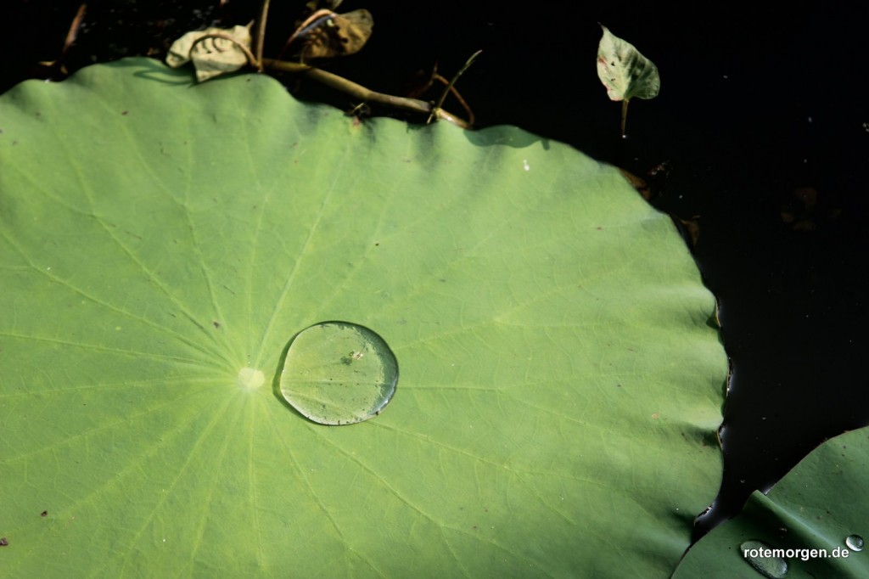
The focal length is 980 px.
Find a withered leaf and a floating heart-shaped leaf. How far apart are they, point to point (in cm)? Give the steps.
Withered leaf: pixel (335, 35), depth ~ 46.8 cm
Floating heart-shaped leaf: pixel (625, 71), depth ~ 43.7 cm
Gap in the image plane ~ 13.5 cm
Depth gap = 46.8 - 43.7 = 3.1 cm
Straight-line distance = sqrt(gap in the image plane**2 + depth gap**2) = sqrt(13.5**2 + 3.1**2) = 13.9 cm
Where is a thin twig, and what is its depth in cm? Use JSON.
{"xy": [365, 92], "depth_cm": 46.0}
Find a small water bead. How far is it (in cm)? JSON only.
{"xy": [339, 373], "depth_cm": 38.0}
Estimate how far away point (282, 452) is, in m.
0.367
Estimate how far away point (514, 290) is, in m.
0.397
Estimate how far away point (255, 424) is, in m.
0.370
